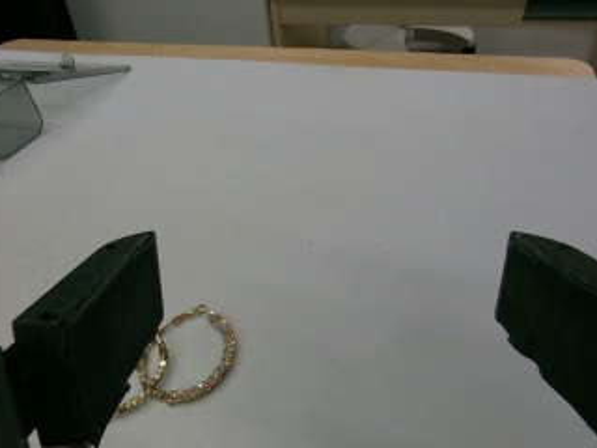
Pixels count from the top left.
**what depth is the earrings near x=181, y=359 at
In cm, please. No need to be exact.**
18

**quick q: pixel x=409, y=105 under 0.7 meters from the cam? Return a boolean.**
True

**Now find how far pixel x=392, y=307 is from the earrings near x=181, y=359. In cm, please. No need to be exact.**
10

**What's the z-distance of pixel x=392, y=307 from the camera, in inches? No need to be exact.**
7

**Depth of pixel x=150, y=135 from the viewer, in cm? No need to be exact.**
33

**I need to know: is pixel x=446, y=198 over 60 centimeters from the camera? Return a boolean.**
False

